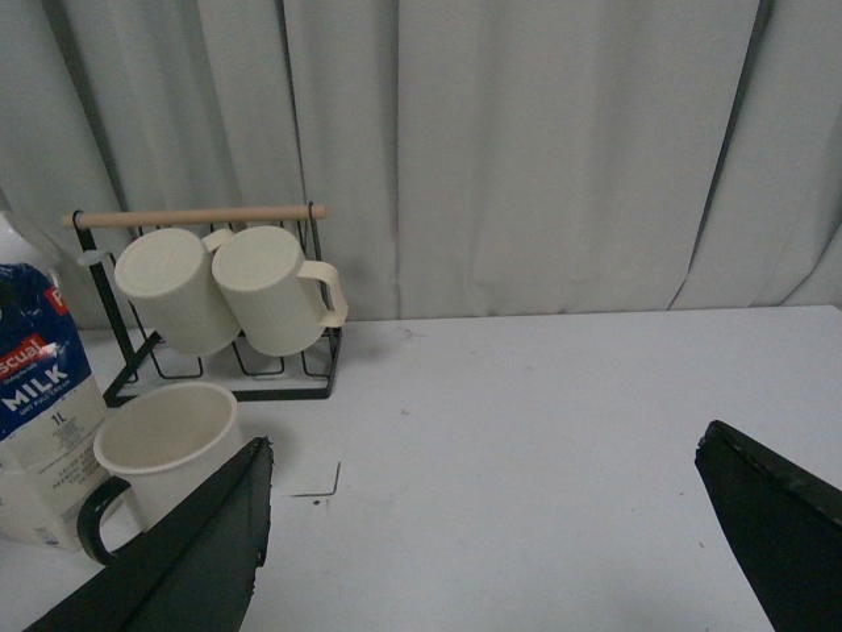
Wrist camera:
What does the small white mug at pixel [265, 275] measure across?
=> 8.6 cm
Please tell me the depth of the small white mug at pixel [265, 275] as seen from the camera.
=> 42.6 cm
